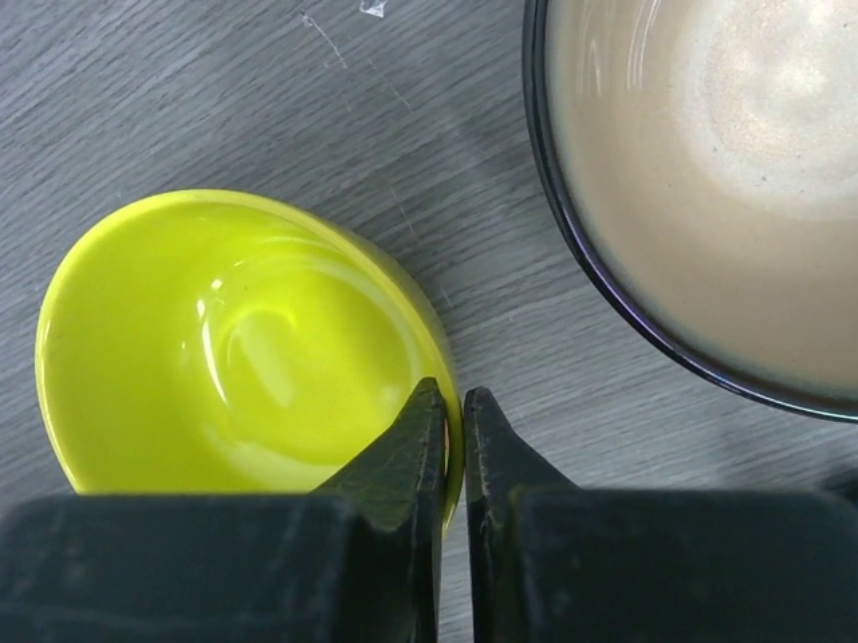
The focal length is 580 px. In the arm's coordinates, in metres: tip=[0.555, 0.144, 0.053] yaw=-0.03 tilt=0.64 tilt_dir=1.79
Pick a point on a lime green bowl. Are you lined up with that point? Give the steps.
Lime green bowl: at (228, 348)
Going straight down, the gripper lands at: (475, 362)
Gap right in the image ≈ -0.074 m
Gap up in the image ≈ 0.005 m
Image right, in the arm's axes = (cos(yaw), sin(yaw)) = (cos(-0.03), sin(-0.03)) = (1.000, -0.030)
Image up, in the arm's axes = (-sin(yaw), cos(yaw)) = (0.030, 1.000)
Move = gap right · image right + gap up · image up = -0.074 · (1.000, -0.030) + 0.005 · (0.030, 1.000) = (-0.074, 0.007) m
Goal = tip + move = (0.555, 0.144) + (-0.074, 0.007) = (0.481, 0.151) m
Length of the move = √((-0.074)² + 0.007²) = 0.074 m
Lined up (within 0.02 m)? 0.074 ≥ 0.02, so no
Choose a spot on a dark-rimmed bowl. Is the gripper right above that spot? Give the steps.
Dark-rimmed bowl: at (803, 174)
Going straight down, the gripper lands at: (475, 362)
Gap right in the image ≈ 0.083 m
Gap up in the image ≈ 0.057 m
Image right, in the arm's axes = (cos(yaw), sin(yaw)) = (cos(-0.03), sin(-0.03)) = (1.000, -0.030)
Image up, in the arm's axes = (-sin(yaw), cos(yaw)) = (0.030, 1.000)
Move = gap right · image right + gap up · image up = 0.083 · (1.000, -0.030) + 0.057 · (0.030, 1.000) = (0.085, 0.055) m
Goal = tip + move = (0.555, 0.144) + (0.085, 0.055) = (0.640, 0.199) m
Length of the move = √(0.085² + 0.055²) = 0.101 m
Lined up (within 0.02 m)? 0.101 ≥ 0.02, so no
